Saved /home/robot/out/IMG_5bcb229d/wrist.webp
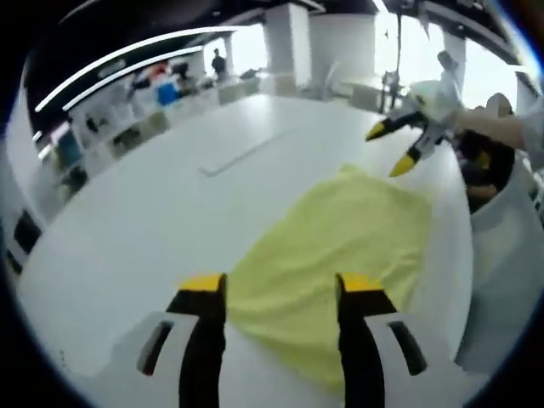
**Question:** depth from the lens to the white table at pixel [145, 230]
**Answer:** 279 millimeters

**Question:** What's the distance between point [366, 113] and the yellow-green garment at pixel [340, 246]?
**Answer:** 719 millimeters

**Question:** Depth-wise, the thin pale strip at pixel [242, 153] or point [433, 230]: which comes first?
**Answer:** Point [433, 230]

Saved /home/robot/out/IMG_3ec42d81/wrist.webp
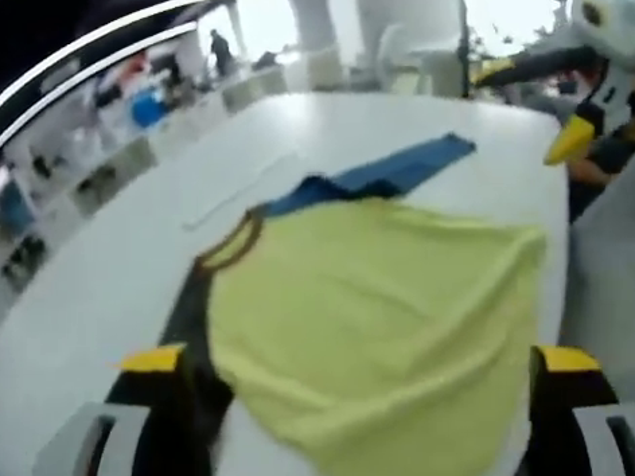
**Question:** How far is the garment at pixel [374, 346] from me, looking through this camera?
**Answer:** 256 millimeters

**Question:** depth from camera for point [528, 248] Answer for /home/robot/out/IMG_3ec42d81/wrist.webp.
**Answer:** 279 millimeters

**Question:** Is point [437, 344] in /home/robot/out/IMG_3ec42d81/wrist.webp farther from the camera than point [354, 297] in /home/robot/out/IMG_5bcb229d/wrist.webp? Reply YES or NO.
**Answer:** YES

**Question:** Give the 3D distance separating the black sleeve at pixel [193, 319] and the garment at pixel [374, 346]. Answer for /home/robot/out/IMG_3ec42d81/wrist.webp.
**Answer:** 232 millimeters

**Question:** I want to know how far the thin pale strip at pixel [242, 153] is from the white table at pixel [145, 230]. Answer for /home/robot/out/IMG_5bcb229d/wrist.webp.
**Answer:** 303 millimeters

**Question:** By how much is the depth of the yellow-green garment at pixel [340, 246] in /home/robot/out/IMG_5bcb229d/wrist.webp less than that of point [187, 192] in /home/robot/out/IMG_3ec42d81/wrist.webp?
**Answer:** 395 millimeters

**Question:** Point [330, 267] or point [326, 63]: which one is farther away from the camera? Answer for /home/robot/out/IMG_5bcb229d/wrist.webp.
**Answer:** Point [326, 63]

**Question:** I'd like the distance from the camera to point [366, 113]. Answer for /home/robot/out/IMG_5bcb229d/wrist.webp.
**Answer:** 692 millimeters

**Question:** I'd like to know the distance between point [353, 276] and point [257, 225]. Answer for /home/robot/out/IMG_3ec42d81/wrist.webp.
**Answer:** 198 millimeters

